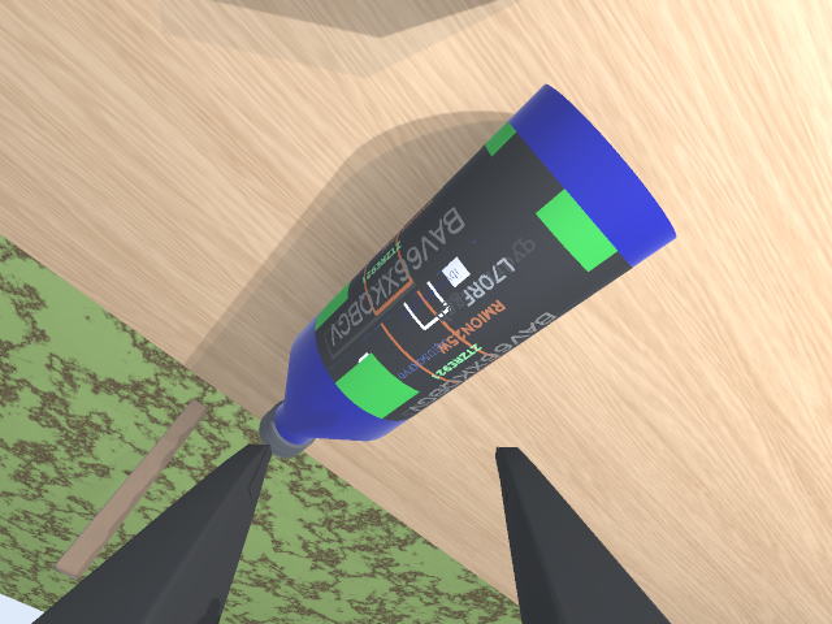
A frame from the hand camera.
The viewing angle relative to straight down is 32 degrees.
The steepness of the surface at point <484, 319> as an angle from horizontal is 4 degrees.
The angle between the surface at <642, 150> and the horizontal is 0 degrees.
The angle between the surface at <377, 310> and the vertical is 48 degrees.
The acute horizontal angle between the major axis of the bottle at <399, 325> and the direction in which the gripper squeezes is 47 degrees.
